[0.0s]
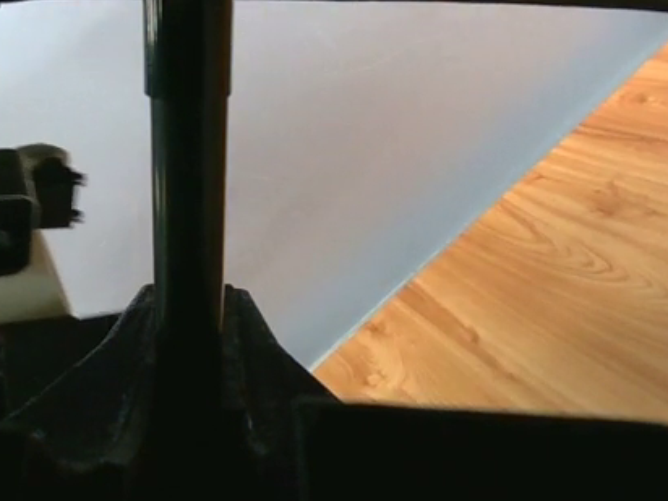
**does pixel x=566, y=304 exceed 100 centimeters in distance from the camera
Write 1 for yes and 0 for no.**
0

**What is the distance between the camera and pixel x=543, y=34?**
78.1 centimeters

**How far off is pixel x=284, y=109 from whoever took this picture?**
67.9 centimeters

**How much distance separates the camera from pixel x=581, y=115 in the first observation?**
78.9 centimeters

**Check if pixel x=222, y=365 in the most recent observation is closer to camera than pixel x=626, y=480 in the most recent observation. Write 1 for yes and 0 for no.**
0

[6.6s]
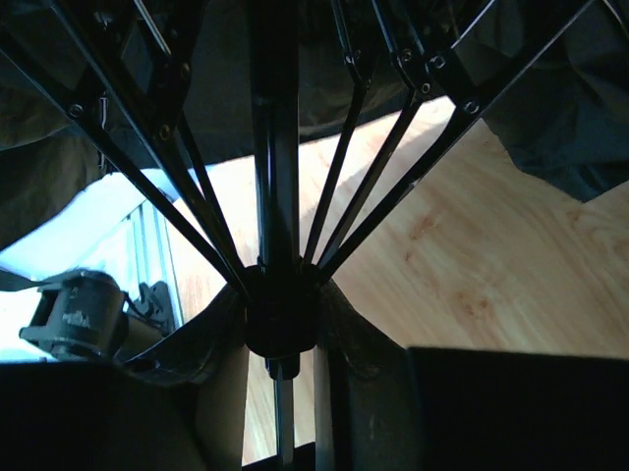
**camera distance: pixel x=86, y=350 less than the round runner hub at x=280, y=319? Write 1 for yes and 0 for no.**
0

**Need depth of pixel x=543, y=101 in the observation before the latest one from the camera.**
81.0 centimeters

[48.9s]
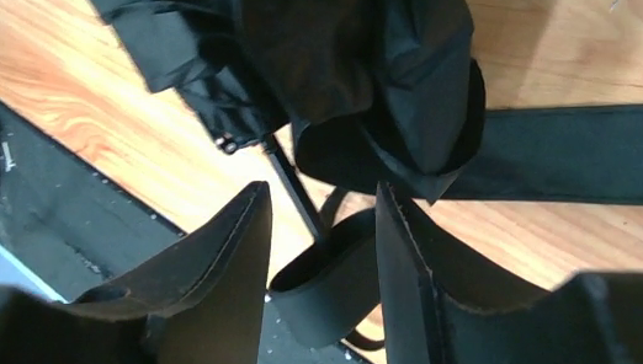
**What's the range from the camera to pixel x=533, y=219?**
17.5 centimeters

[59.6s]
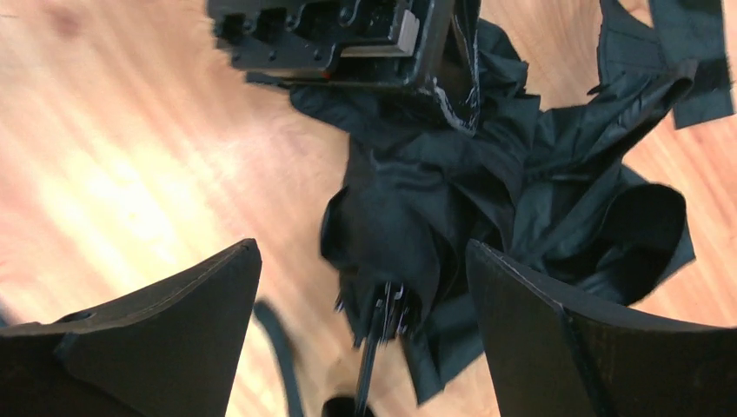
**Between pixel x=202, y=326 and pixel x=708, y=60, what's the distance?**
29.5 centimeters

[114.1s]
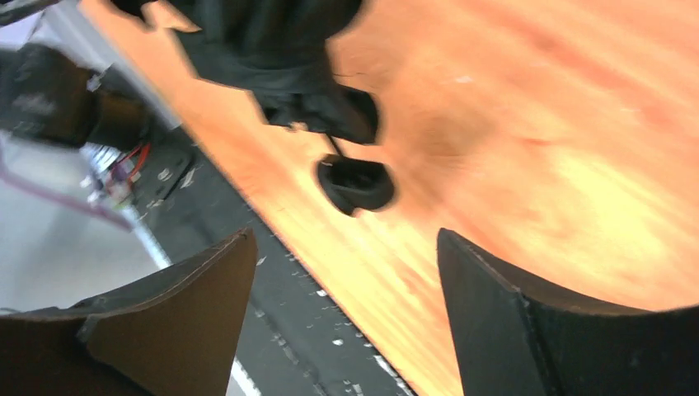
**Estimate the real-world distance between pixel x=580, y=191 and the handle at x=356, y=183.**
15.9 centimeters

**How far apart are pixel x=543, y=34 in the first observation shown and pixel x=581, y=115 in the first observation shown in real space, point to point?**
9.4 centimeters

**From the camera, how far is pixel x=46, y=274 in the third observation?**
37.2 centimeters

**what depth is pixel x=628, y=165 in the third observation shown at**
15.2 centimeters

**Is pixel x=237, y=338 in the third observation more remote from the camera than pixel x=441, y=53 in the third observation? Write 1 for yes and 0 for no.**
0

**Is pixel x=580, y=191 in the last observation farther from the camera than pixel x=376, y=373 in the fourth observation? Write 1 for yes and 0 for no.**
1

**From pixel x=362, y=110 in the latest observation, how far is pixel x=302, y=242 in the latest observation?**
15.8 centimeters

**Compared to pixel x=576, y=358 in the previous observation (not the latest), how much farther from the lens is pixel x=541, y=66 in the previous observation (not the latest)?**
13.4 centimeters

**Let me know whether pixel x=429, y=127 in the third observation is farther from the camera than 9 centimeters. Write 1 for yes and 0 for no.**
1

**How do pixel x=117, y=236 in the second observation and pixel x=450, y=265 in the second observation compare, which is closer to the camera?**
Pixel x=450, y=265 in the second observation

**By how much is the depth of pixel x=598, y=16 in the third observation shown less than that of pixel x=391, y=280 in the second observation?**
24.1 centimeters

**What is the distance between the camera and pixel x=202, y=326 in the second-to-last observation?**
9.7 centimeters

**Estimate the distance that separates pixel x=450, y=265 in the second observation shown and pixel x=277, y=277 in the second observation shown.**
26.9 centimeters

